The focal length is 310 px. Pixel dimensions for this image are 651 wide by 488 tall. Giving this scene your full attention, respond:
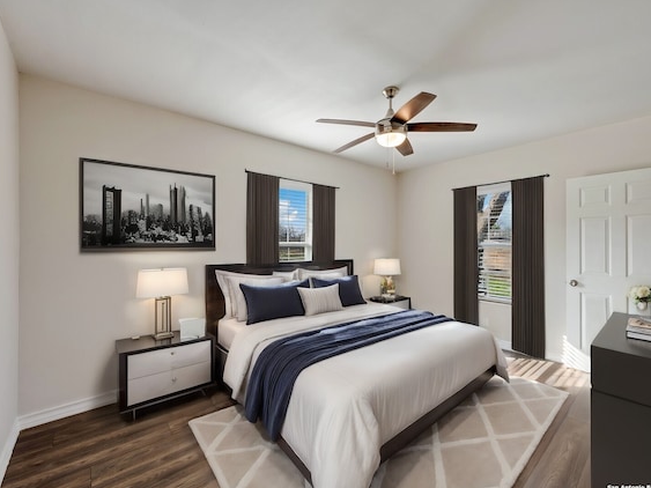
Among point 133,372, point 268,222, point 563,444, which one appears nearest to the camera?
point 563,444

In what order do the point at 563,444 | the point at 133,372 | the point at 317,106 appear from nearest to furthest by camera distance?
the point at 563,444 < the point at 133,372 < the point at 317,106

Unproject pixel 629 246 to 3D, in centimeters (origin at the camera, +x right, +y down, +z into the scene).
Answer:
(311, 3, 302)

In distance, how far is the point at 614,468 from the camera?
1362 millimetres

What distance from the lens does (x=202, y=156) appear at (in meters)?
3.36

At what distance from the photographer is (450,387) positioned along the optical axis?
2.32 metres

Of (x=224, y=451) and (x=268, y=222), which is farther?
(x=268, y=222)

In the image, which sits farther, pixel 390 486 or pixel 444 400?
pixel 444 400

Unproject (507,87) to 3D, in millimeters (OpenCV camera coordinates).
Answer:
(1526, -1313, 2525)

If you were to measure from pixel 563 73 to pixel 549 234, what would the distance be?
2.05 meters

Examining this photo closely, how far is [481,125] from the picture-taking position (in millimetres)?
3317

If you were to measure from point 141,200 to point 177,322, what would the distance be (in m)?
1.23

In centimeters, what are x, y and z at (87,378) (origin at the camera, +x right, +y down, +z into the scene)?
(-204, 116, 272)

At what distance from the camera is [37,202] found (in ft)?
8.30

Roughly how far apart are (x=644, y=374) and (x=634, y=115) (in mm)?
3061

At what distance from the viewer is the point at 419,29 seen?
1.90 m

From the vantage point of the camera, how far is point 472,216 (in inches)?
174

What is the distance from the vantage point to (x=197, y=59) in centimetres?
228

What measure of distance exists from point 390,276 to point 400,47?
12.3ft

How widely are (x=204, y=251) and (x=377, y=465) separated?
2590 millimetres

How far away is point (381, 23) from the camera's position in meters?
1.86

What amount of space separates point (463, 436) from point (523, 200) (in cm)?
301

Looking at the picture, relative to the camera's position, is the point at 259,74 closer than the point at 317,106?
Yes
